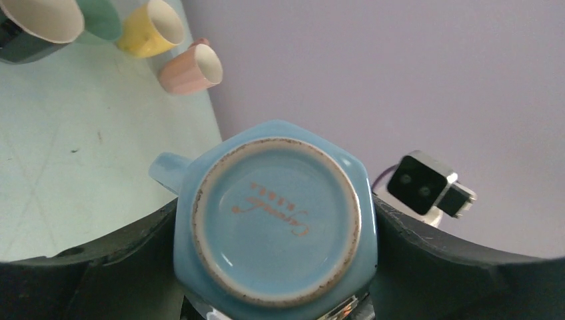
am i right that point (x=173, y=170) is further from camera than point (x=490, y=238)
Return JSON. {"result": false}
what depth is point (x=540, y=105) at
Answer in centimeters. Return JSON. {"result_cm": 52.3}
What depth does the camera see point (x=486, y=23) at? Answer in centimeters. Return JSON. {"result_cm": 52.7}
